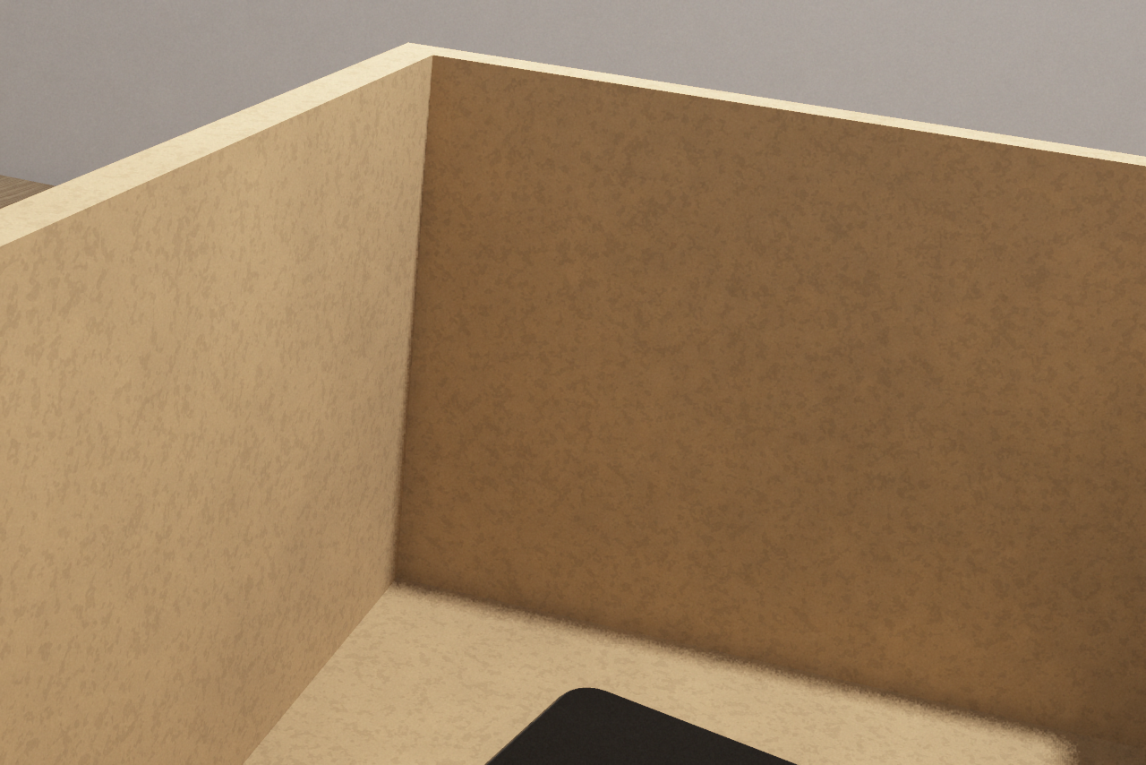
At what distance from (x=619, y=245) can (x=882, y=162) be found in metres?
0.077

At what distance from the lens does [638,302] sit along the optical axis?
46.9 centimetres

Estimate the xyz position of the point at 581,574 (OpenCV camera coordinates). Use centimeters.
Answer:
(0.3, 5.9, 50.4)

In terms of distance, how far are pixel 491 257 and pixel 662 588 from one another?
113 mm

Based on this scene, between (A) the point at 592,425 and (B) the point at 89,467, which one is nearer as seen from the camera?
(B) the point at 89,467

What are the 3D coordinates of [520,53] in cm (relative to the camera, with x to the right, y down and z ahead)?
(-11.2, -70.2, 349.6)

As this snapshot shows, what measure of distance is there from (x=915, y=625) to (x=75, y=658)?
0.252m

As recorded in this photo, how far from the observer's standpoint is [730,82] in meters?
3.377

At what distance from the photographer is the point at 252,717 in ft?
1.390

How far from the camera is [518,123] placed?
461 mm

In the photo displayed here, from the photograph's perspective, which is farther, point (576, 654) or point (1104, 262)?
point (576, 654)

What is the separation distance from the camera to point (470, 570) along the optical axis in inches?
20.24

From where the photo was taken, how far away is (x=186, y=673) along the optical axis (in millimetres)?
378

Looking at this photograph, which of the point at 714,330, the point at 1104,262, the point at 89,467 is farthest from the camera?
the point at 714,330

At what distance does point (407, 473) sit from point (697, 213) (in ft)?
0.413

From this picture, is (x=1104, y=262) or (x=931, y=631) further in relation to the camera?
(x=931, y=631)

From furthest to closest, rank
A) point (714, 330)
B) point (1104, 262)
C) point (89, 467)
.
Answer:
1. point (714, 330)
2. point (1104, 262)
3. point (89, 467)

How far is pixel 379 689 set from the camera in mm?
462

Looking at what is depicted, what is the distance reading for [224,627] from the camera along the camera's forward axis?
0.395 m

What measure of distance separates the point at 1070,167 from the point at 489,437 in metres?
0.185

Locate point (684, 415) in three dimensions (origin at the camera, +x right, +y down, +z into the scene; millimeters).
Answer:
(32, 10, 477)

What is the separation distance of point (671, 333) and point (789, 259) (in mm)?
41

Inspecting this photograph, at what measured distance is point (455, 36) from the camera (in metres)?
3.529
